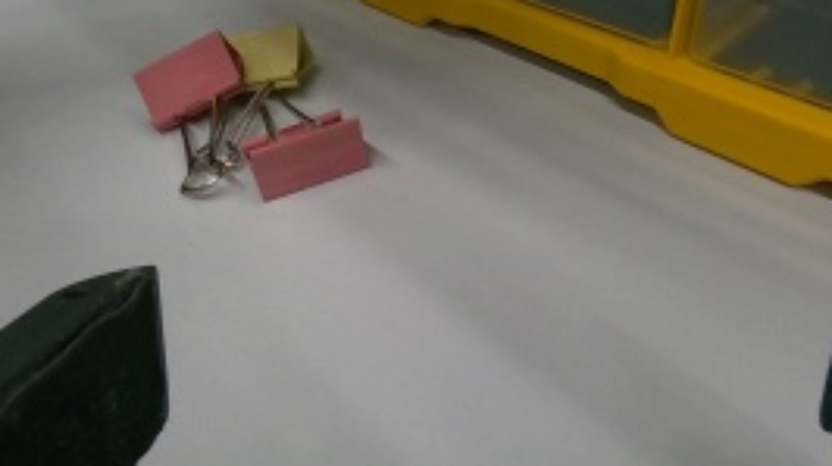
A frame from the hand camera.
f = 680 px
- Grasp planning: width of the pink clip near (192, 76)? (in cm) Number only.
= 2.9
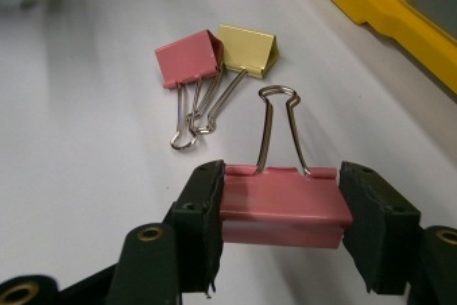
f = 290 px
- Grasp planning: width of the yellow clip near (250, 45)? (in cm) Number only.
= 2.4
